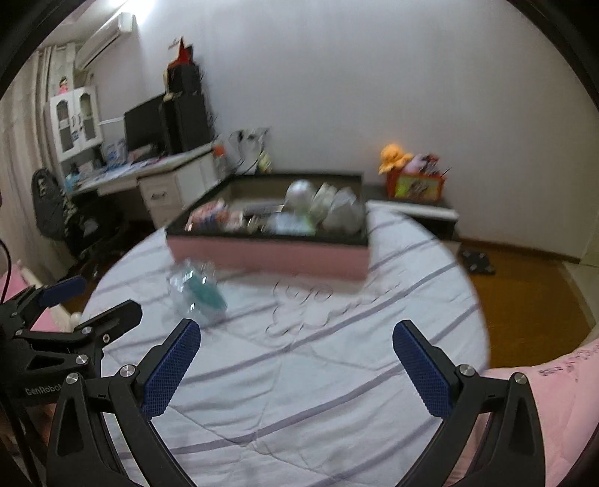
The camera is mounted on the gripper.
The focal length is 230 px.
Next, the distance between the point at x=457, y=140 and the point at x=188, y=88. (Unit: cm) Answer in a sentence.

distance from the point at x=457, y=140 to the point at x=188, y=88 is roughly 161.2cm

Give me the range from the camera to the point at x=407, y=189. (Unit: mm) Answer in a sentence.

The camera is separated from the point at x=407, y=189 by 1091mm.

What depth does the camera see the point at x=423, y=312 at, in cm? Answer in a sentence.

The distance between the lens and the point at x=423, y=312 is 20.3cm.

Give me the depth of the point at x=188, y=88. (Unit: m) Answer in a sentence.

The point at x=188, y=88 has a depth from the camera of 0.960m.

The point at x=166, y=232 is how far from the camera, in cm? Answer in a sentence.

From the lens, the point at x=166, y=232 is about 28.3cm away.

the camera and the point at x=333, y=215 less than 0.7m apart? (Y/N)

Y

